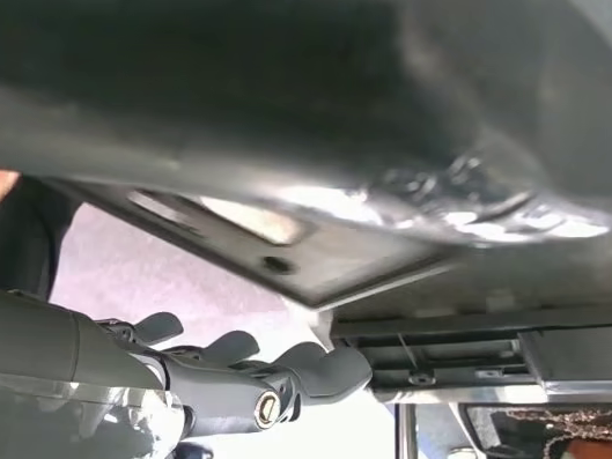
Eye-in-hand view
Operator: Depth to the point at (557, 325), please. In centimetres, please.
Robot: 50.8 centimetres
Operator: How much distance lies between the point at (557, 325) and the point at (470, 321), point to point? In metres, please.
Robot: 0.074 metres
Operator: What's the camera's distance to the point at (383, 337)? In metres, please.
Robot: 0.570 metres
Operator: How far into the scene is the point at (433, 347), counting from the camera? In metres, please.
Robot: 0.580 metres
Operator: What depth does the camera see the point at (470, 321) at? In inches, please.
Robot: 21.2 inches
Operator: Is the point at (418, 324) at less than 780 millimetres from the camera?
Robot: Yes
